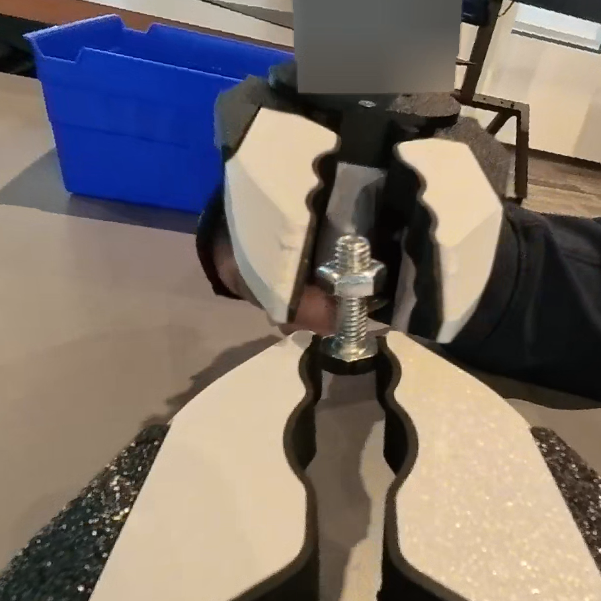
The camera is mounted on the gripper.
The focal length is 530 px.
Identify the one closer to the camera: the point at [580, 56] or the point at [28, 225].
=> point at [28, 225]
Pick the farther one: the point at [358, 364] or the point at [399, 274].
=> point at [399, 274]
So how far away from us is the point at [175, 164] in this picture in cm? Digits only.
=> 43.1
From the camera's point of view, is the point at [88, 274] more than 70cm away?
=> no
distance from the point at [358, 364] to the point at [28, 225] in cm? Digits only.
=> 34.1
